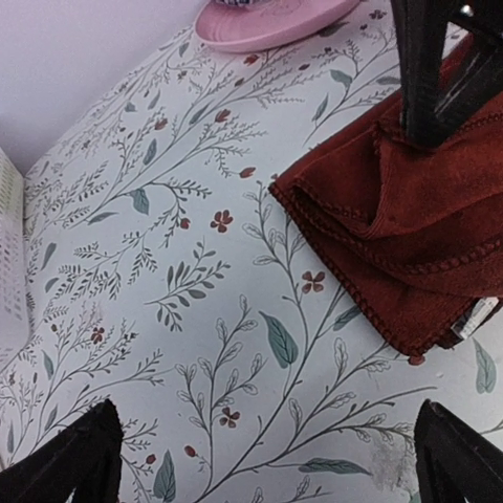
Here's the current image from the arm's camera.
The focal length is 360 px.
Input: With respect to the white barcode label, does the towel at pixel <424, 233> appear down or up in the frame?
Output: up
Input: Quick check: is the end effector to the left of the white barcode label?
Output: yes
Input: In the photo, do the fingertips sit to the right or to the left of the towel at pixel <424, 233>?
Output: left
